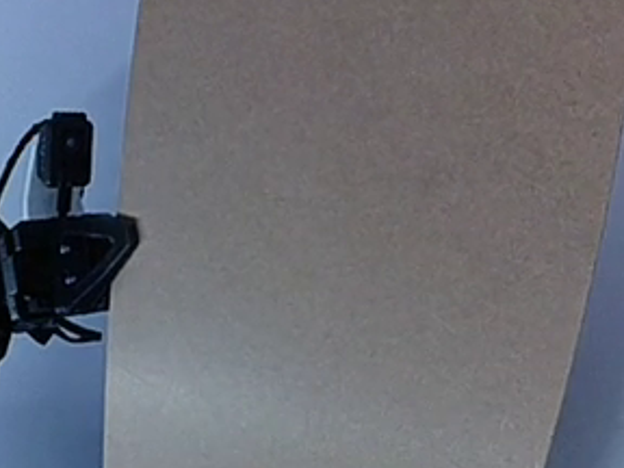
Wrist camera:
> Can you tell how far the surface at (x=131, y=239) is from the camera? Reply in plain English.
About 0.450 meters.
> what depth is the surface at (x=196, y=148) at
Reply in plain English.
Estimated at 0.411 meters.
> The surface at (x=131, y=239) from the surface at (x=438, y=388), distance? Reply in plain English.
About 0.226 meters.
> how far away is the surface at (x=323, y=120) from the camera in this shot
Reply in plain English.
Depth: 0.349 meters.
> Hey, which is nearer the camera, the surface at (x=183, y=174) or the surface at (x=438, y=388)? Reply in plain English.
The surface at (x=438, y=388) is in front.
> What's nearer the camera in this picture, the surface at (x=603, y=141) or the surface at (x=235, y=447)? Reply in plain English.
The surface at (x=603, y=141) sits closer.
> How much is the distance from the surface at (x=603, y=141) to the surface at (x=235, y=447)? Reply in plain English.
Around 0.259 meters, point to point.
